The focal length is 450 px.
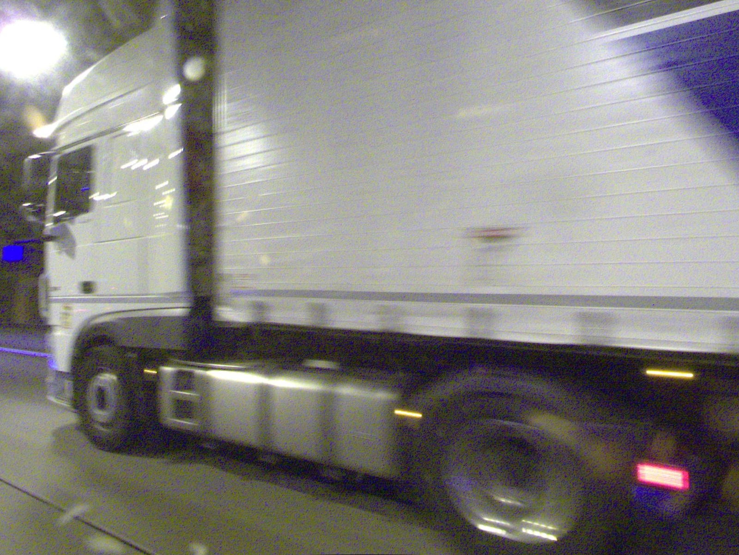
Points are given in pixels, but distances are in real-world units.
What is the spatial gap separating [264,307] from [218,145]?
1274 millimetres

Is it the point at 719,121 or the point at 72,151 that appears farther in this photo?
the point at 72,151

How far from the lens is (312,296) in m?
2.92

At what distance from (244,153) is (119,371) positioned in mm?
2341

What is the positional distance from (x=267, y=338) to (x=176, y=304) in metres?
0.91

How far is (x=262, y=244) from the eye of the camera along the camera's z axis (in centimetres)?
393

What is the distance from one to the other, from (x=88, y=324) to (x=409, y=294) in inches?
144

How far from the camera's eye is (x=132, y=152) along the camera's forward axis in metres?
4.69

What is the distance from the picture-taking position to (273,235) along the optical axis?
13.3ft

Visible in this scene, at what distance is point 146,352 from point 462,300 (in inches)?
130

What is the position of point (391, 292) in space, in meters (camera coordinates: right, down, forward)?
(0.12, 0.08, 2.55)

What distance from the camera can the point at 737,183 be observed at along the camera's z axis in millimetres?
1846

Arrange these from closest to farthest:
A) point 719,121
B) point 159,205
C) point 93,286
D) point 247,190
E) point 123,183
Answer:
1. point 719,121
2. point 247,190
3. point 159,205
4. point 123,183
5. point 93,286

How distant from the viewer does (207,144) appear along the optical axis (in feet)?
11.8

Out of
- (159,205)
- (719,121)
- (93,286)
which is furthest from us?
(93,286)

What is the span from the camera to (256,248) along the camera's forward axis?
3.85 m

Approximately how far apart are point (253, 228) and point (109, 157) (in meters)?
1.67

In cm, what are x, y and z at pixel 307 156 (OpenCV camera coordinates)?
(-41, -77, 302)

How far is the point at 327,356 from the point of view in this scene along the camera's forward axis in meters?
3.23

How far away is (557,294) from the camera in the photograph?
7.25ft

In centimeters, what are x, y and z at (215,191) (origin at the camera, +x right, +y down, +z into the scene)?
(-120, -64, 353)

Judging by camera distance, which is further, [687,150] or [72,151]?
[72,151]

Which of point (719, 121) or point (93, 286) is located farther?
point (93, 286)
